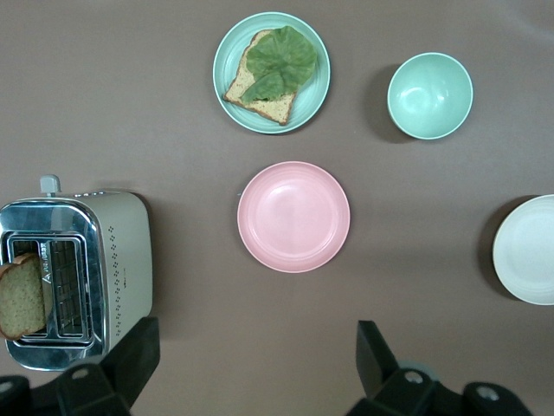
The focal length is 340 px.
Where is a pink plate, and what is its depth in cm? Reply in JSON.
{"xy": [294, 217], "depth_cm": 61.5}
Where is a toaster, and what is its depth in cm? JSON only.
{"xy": [74, 278], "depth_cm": 48.3}
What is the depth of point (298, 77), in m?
0.561
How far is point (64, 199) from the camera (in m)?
0.457
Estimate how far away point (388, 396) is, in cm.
9.4
